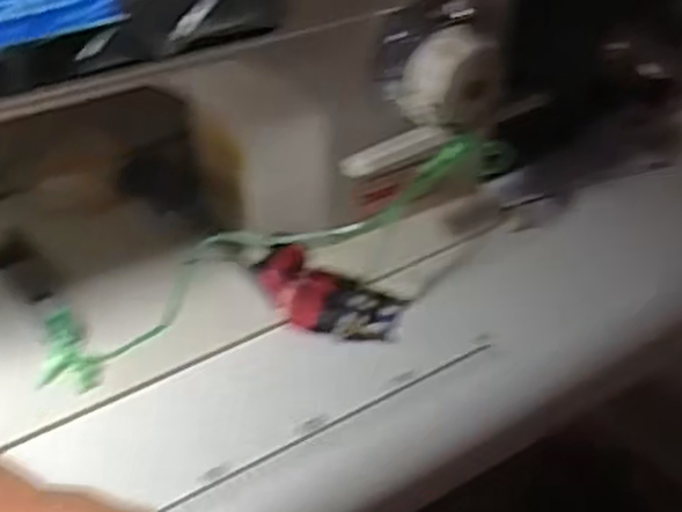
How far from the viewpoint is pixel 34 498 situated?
1.031 ft

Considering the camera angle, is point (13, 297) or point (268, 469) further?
point (13, 297)

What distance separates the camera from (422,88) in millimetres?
410

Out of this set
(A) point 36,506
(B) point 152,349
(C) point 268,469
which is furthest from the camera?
(B) point 152,349

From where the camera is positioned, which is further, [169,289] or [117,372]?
[169,289]

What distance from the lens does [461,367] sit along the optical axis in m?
0.416

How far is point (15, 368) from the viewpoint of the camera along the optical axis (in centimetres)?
41.0

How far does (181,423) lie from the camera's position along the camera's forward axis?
38.9cm

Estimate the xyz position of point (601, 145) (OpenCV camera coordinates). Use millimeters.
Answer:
(161, -68, 534)

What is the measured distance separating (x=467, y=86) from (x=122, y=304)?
205 mm

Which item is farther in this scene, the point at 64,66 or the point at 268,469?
the point at 268,469

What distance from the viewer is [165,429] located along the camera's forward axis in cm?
38.7

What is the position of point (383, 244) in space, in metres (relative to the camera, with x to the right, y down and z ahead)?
(0.024, -0.006, 0.478)

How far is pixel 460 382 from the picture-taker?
0.412 metres

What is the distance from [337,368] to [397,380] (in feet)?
0.097

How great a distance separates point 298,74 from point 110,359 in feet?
0.537

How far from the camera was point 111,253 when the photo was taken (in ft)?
1.544

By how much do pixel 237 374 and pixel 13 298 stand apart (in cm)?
13.3

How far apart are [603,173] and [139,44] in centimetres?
29.4

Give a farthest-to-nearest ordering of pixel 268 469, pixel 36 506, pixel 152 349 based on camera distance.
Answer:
pixel 152 349
pixel 268 469
pixel 36 506

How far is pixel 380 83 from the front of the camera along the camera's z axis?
0.420 metres

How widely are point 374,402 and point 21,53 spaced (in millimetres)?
212

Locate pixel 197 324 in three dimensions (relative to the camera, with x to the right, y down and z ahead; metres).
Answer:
(-0.073, 0.035, 0.433)
